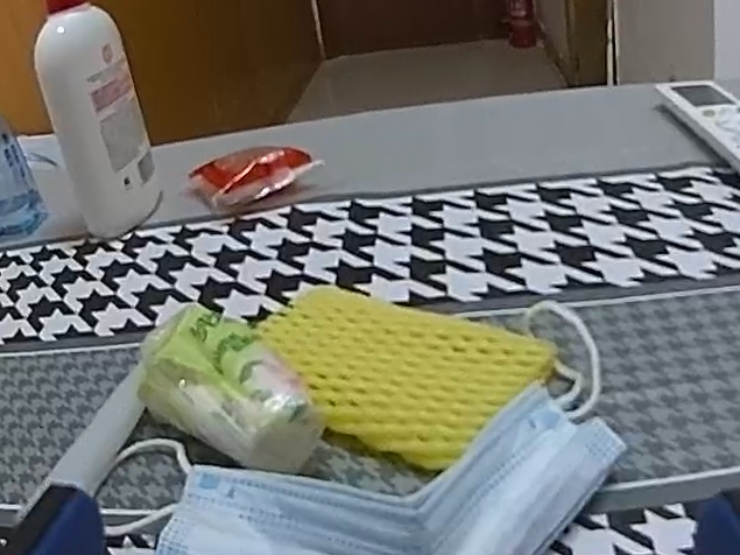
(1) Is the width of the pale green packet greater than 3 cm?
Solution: Yes
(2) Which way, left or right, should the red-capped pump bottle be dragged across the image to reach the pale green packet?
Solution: Right
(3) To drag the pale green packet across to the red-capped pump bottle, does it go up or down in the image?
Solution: Up
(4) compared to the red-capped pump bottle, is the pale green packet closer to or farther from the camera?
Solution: Closer
